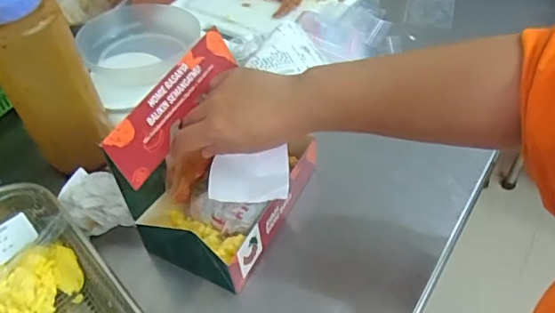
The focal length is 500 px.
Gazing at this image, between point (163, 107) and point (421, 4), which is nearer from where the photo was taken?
point (163, 107)

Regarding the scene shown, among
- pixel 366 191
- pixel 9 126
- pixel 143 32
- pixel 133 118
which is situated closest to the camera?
pixel 133 118

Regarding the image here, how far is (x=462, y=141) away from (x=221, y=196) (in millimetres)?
219

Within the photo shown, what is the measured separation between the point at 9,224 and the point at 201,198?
17.8 centimetres

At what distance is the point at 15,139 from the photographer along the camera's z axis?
0.646 meters

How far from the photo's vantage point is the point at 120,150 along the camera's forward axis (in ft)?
1.324

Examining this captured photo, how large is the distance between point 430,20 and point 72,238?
1.889ft

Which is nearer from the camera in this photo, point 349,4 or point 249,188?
point 249,188

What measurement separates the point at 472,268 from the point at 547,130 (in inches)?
47.42

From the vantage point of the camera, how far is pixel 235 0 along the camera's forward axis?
0.793 meters

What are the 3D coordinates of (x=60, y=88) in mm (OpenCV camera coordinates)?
(-218, -69, 501)

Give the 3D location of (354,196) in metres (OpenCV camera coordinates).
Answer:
(0.086, 0.045, 0.554)

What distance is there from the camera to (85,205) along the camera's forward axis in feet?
1.643

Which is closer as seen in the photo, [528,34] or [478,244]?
[528,34]

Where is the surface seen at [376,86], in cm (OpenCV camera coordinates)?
(7.8, -5.5, 39.3)

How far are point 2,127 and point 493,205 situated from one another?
121.7cm

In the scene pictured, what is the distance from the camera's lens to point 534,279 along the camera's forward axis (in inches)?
54.41

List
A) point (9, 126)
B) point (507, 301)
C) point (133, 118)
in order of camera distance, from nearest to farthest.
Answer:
point (133, 118) < point (9, 126) < point (507, 301)

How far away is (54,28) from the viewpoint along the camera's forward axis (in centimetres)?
47.4

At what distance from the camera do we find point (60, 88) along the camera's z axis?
501 millimetres

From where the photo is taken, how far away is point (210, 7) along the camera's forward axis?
778mm

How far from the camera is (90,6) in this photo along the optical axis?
76.7 centimetres

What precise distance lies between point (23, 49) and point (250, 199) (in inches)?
9.90
